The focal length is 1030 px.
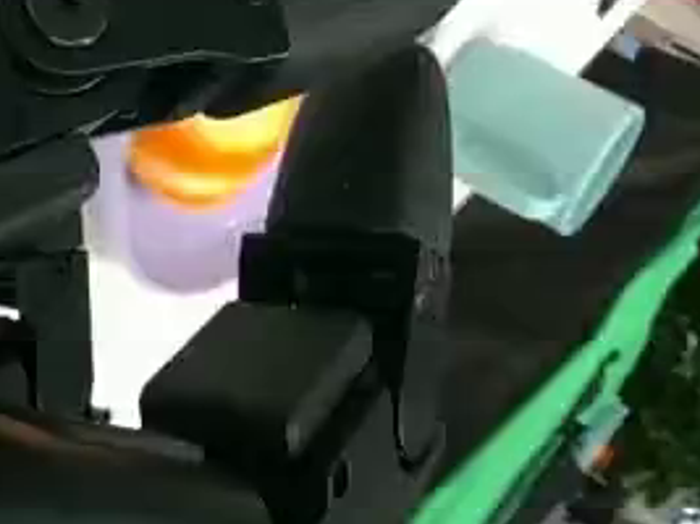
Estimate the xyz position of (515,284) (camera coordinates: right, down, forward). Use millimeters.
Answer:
(163, 22, 1035)

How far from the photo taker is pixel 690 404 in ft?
14.083

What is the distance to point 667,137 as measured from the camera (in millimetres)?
1130

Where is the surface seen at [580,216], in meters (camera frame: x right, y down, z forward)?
(0.125, -0.025, 0.568)

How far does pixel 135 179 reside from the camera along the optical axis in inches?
12.53

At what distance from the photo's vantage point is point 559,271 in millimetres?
1041

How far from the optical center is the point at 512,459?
40.34 inches

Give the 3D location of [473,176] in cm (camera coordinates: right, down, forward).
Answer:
(6.3, -4.4, 53.9)

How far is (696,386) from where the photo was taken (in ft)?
14.049

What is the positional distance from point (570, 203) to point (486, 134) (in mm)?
55

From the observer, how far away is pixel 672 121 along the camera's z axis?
1.141 metres

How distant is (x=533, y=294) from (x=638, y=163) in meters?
0.204

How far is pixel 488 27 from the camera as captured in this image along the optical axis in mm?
571

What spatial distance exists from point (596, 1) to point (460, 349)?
388 millimetres

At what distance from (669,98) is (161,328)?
865 mm

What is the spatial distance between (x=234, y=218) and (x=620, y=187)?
2.529ft

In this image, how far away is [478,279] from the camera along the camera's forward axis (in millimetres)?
1038
